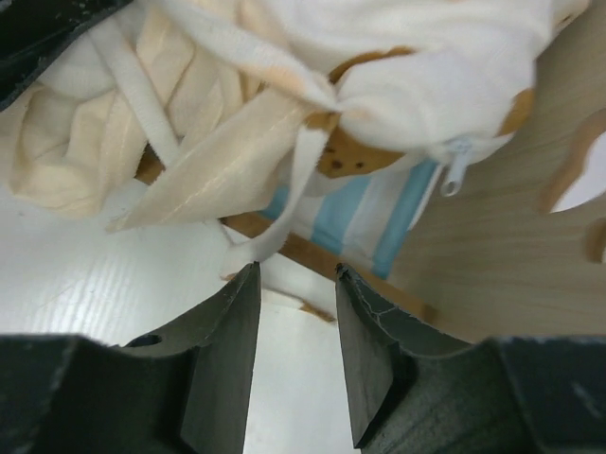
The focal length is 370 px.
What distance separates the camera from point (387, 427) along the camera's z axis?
6.8 centimetres

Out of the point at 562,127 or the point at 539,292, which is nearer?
the point at 539,292

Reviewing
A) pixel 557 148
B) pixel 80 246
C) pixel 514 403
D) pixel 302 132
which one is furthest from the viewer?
pixel 80 246

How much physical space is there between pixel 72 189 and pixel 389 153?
148 mm

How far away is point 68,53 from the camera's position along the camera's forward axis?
140 millimetres

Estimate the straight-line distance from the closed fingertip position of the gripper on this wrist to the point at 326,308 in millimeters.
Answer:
161

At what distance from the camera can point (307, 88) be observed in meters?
0.12

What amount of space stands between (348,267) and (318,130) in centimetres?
5.2

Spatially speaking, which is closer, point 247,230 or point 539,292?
point 539,292

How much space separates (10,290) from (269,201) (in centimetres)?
22.3

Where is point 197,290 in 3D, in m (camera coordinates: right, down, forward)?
(-0.081, 0.048, 0.283)

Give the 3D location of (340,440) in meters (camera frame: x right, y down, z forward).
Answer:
(0.030, 0.172, 0.297)

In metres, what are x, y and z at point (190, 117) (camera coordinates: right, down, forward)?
(-0.043, -0.042, 0.141)

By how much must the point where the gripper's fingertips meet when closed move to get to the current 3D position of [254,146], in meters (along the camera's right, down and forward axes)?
(-0.015, -0.046, -0.020)

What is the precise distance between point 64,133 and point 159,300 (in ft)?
0.51

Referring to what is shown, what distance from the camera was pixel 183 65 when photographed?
0.14 meters

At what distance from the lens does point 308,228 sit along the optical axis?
0.20 metres

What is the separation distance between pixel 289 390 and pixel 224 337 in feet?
0.77

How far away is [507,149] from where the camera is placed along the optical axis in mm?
201

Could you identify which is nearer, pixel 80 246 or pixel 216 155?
pixel 216 155

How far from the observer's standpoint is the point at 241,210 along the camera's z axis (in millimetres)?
156

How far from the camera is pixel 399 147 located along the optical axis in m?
0.14

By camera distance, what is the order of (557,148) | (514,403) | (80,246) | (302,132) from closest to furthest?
(514,403)
(302,132)
(557,148)
(80,246)

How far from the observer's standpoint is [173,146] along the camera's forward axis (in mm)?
142

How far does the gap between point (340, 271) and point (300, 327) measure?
172 mm

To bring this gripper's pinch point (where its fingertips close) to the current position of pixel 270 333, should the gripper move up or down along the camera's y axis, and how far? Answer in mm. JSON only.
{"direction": "down", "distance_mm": 66}

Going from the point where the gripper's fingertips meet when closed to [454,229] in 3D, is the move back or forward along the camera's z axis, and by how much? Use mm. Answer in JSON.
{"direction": "forward", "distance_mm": 64}
